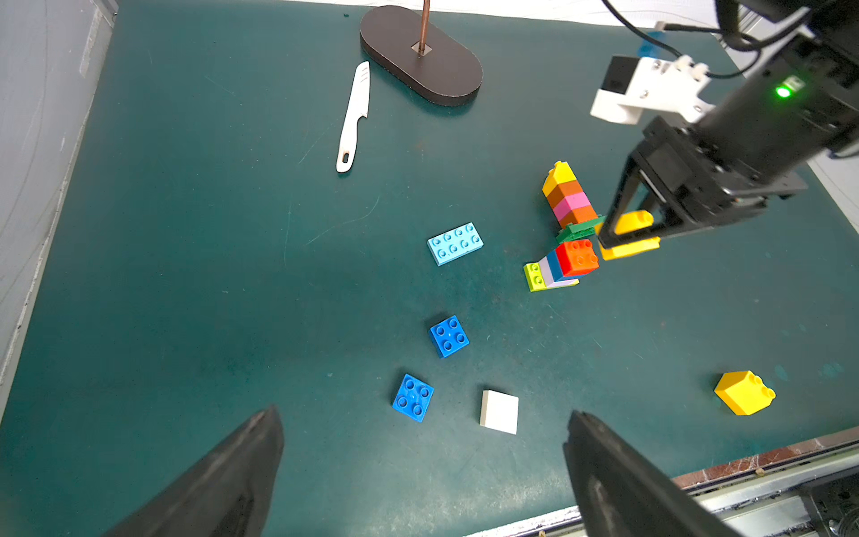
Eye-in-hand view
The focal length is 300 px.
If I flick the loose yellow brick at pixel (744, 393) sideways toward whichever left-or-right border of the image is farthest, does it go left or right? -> left
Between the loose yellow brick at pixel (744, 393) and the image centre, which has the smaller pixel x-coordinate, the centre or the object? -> the centre
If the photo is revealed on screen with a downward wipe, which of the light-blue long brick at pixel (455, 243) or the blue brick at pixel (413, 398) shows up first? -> the light-blue long brick
